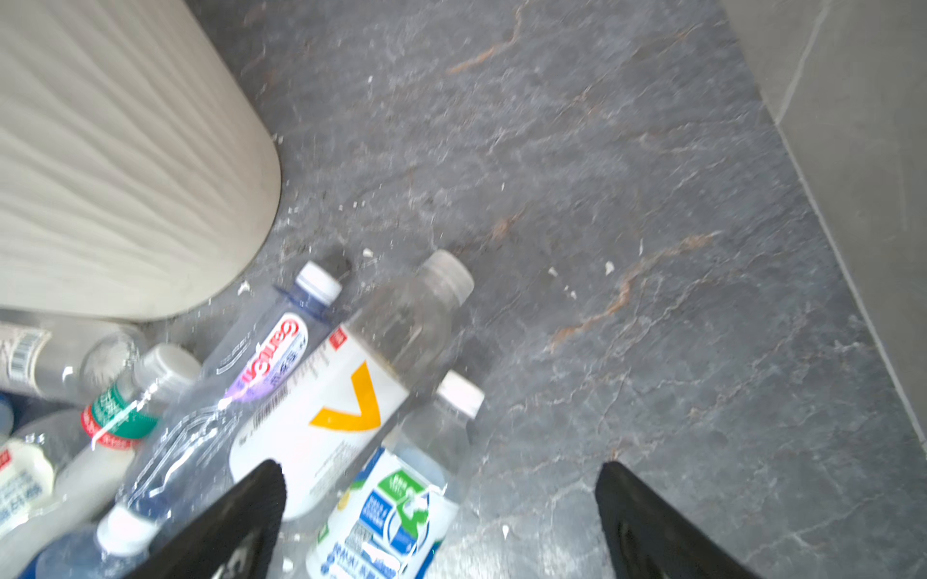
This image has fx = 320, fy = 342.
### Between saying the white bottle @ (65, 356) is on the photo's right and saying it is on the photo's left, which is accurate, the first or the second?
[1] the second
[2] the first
[1] the second

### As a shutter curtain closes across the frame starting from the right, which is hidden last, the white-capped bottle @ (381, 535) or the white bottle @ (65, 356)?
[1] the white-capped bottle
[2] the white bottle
[2] the white bottle

